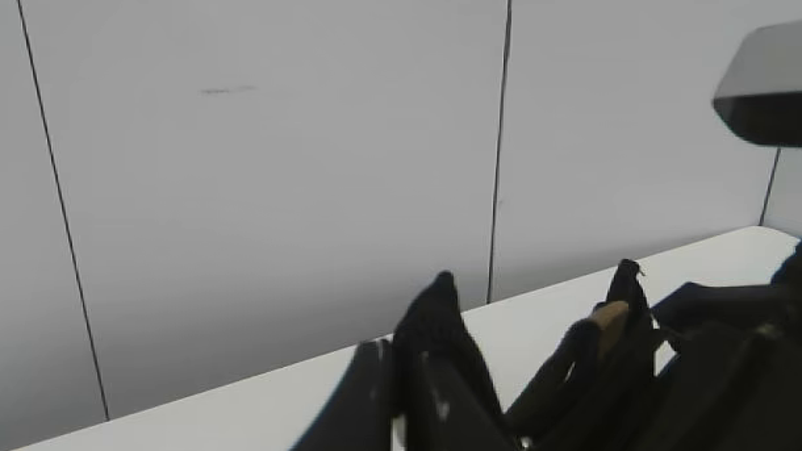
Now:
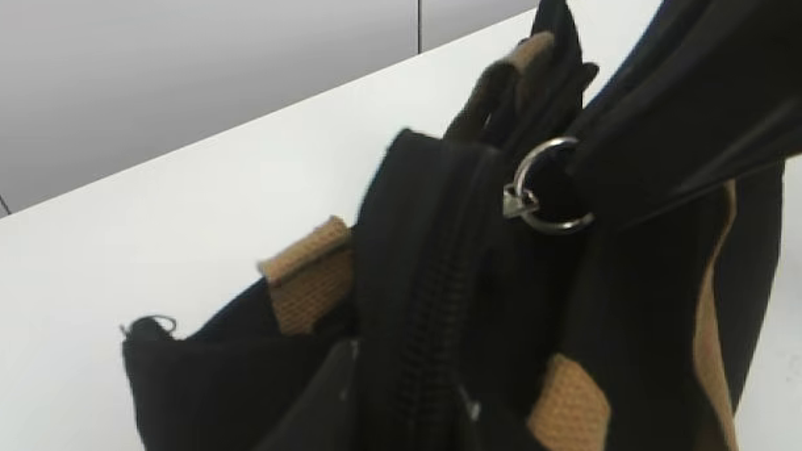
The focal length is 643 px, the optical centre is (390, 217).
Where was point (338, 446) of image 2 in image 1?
on the gripper
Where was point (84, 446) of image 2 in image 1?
out of view
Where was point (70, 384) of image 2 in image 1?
out of view
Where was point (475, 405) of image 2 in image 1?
on the gripper
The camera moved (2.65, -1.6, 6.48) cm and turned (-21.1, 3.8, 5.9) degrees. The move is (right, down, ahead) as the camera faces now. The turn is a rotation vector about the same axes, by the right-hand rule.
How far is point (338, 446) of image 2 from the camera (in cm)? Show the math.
In image 1: it moves with the camera, so can't triangulate
Depth ~ 8.2 cm
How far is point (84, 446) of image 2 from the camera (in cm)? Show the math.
In image 1: out of view, so can't triangulate
Depth ~ 34.2 cm
